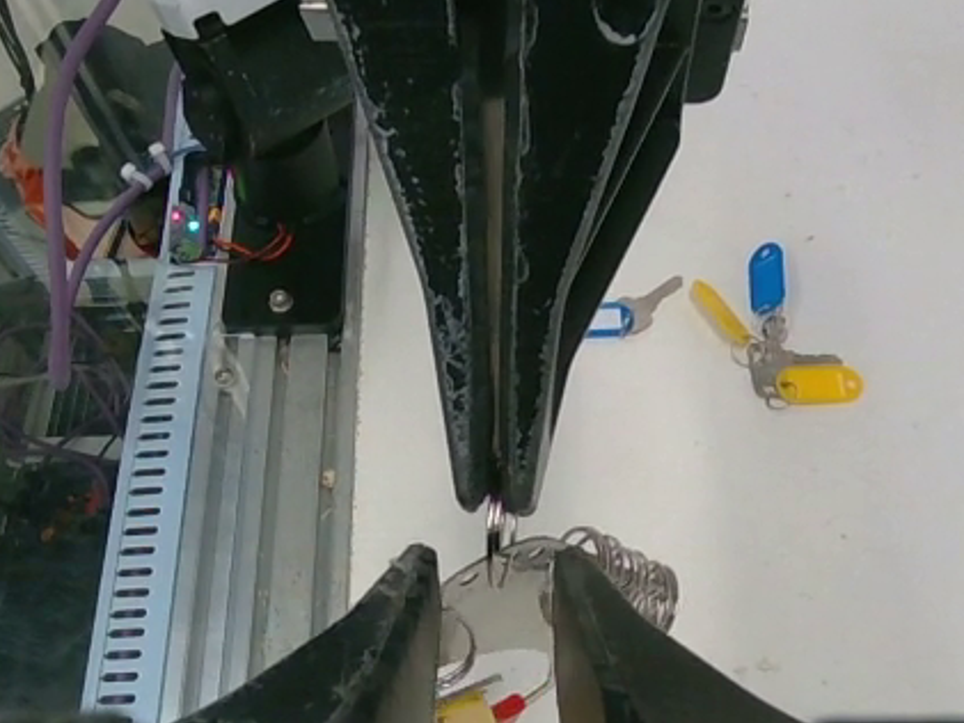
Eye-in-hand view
**Question:** To look directly at the blue-tagged key at (x=768, y=264), should a person facing the camera head-on turn left or right?
**Answer:** left

**Question:** Which of the blue-tagged key at (x=768, y=264) or the yellow-tagged key at (x=804, y=385) has the larger y coordinate if y increases downward in the image?
**Answer:** the yellow-tagged key

